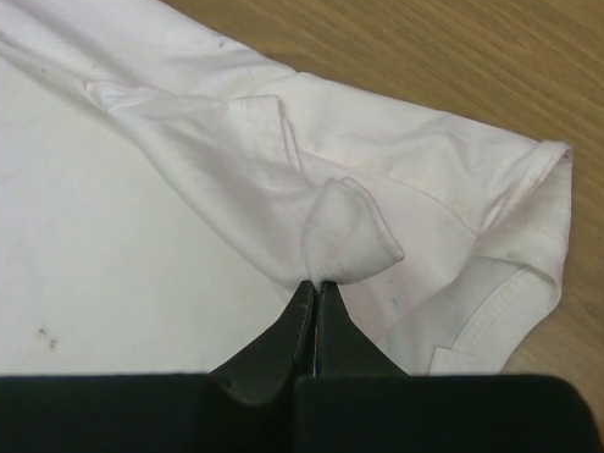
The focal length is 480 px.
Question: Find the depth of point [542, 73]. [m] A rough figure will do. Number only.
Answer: 0.28

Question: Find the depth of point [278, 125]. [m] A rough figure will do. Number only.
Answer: 0.27

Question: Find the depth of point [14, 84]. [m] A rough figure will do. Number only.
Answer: 0.34

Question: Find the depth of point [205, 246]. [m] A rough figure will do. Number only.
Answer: 0.29

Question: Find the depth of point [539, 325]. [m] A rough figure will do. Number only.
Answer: 0.25

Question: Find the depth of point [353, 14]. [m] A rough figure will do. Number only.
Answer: 0.31

